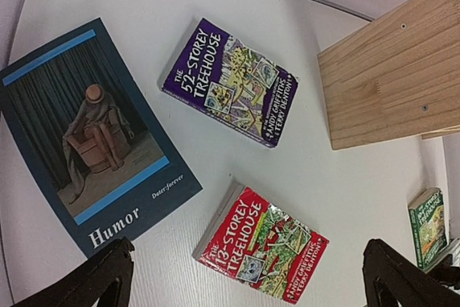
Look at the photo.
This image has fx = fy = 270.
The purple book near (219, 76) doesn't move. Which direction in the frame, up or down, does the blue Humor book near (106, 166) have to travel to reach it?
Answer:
up
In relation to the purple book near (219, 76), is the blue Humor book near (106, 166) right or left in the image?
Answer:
left
